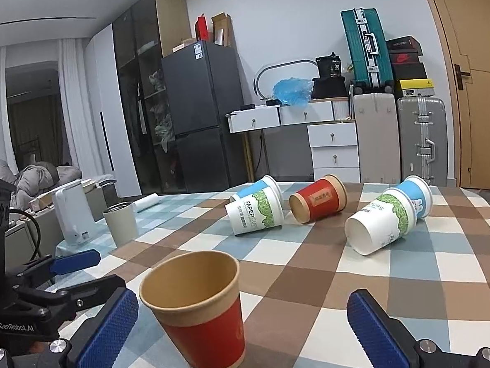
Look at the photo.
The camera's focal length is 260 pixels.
Estimate the real-world distance between the red-and-kraft paper cup near [192, 291] and the red cup near [324, 198]. (in m)

0.287

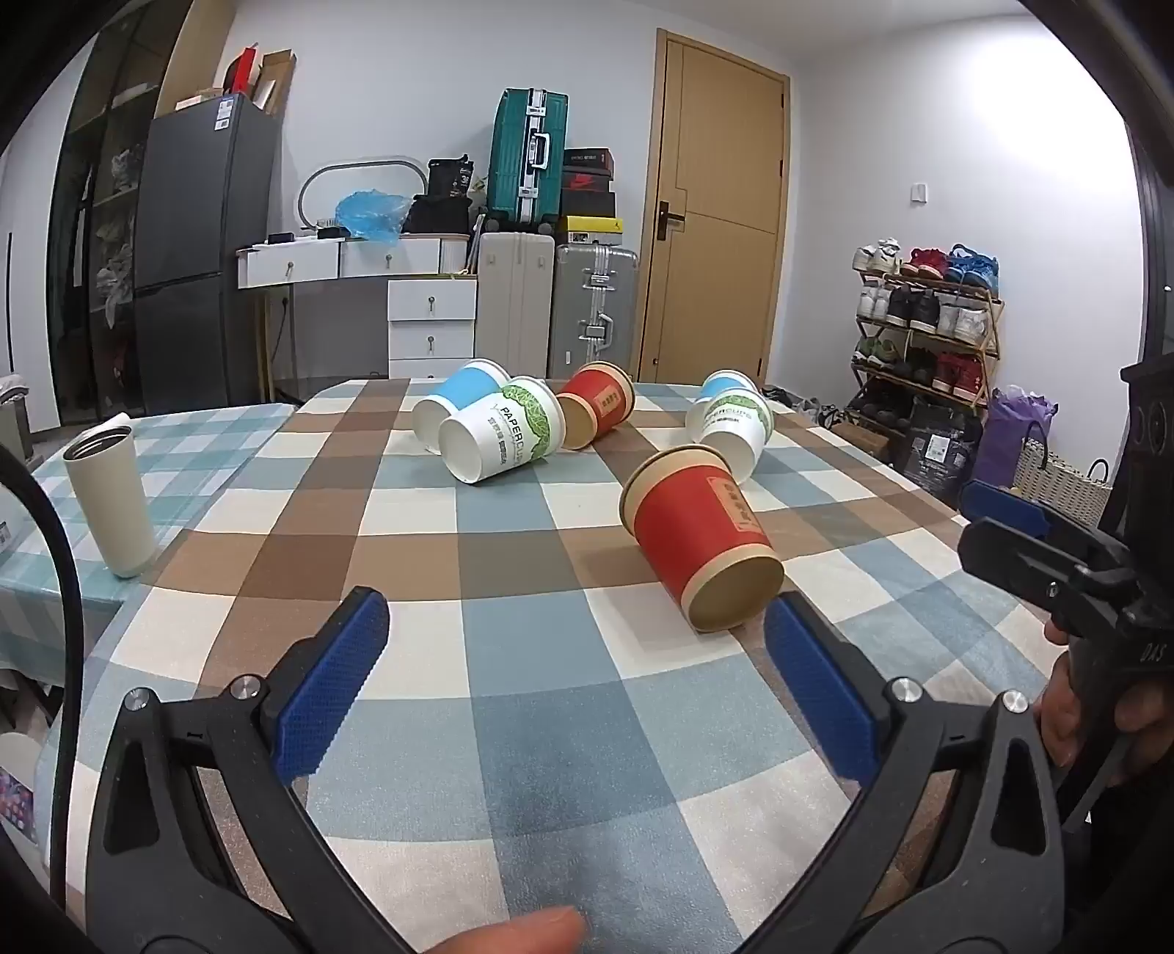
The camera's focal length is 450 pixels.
Estimate the real-world distance between the red-and-kraft paper cup near [682, 505] and the red cup near [596, 398]. (in m)

0.210

